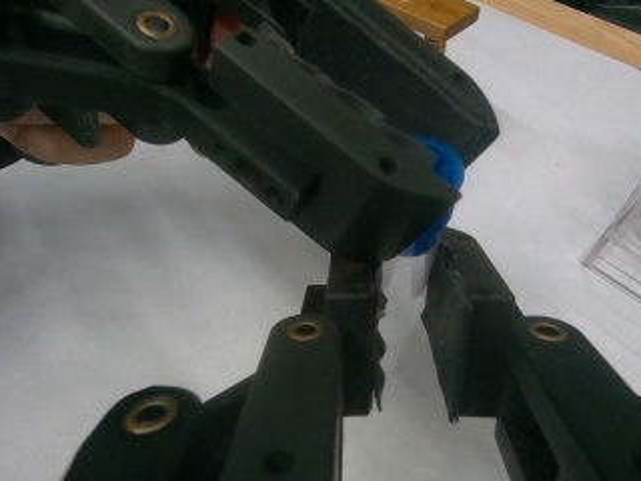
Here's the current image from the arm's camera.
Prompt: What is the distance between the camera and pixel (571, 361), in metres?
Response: 0.060 m.

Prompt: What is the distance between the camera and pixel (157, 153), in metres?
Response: 0.323 m.

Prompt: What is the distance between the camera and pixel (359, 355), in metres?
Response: 0.077 m.

